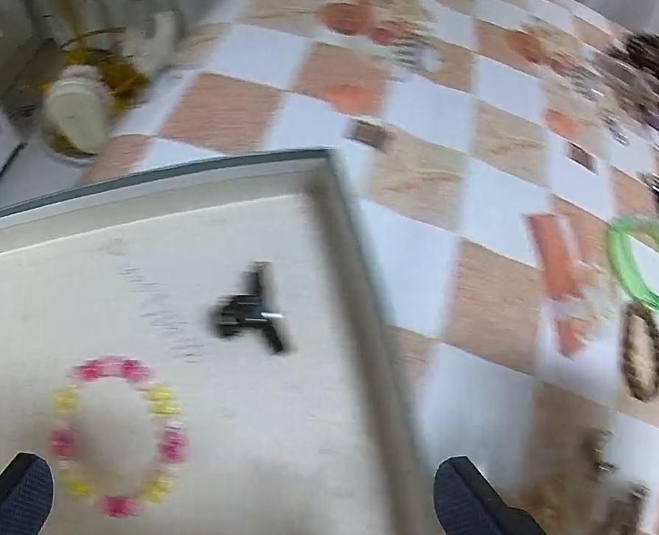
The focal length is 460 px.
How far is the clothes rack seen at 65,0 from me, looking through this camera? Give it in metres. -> Its depth is about 0.670 metres.
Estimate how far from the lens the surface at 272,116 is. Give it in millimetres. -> It's 277 millimetres away.
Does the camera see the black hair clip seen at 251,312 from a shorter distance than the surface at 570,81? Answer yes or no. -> Yes.
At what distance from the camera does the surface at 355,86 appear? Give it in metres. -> Roughly 0.301 metres from the viewpoint.
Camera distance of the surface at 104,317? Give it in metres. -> About 0.202 metres.
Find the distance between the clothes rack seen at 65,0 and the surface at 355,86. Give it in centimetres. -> It comes to 74.6 centimetres.
